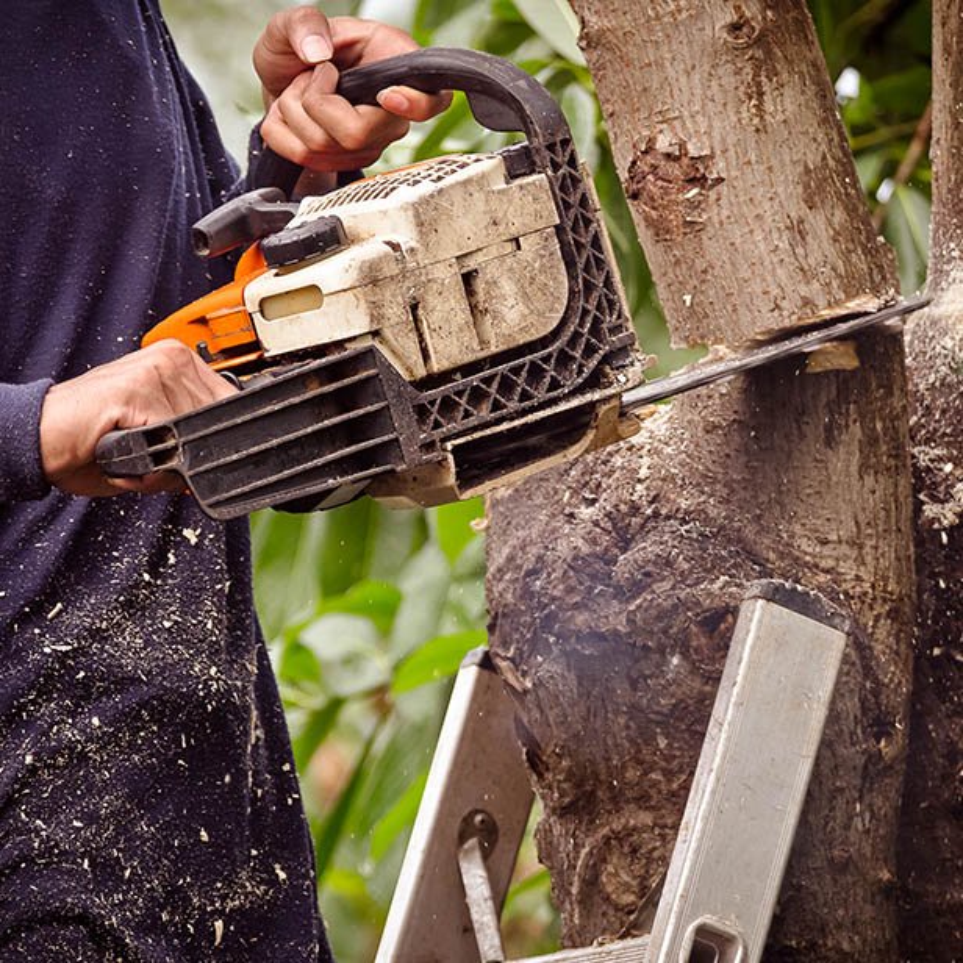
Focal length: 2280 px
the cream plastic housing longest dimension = 0.2 metres
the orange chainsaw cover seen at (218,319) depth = 1.5 metres
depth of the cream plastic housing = 1.5 metres
